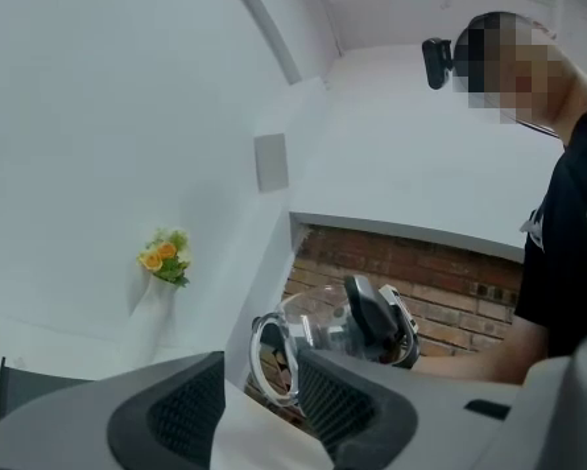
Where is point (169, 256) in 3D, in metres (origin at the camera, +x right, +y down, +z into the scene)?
(-0.248, 0.040, 0.349)

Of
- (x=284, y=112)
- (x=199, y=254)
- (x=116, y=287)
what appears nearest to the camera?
(x=116, y=287)

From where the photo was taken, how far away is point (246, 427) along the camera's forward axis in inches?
12.02

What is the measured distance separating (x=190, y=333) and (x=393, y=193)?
0.85 meters

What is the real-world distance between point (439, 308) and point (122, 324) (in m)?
0.96

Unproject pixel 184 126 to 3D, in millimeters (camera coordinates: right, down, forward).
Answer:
(-307, -330, 499)

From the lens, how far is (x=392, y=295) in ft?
0.72

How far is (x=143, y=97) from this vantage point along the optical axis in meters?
0.38

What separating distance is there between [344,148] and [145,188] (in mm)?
769

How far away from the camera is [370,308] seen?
0.15 m

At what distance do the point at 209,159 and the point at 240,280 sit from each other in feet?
1.39

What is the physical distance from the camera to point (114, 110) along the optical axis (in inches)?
12.65

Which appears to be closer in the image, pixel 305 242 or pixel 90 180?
pixel 90 180

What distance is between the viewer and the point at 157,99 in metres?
0.41

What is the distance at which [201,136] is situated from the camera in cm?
55.7

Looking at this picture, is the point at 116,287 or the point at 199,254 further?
the point at 199,254

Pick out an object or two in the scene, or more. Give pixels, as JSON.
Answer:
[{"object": "cup", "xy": [289, 345]}]

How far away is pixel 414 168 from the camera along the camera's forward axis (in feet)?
2.24
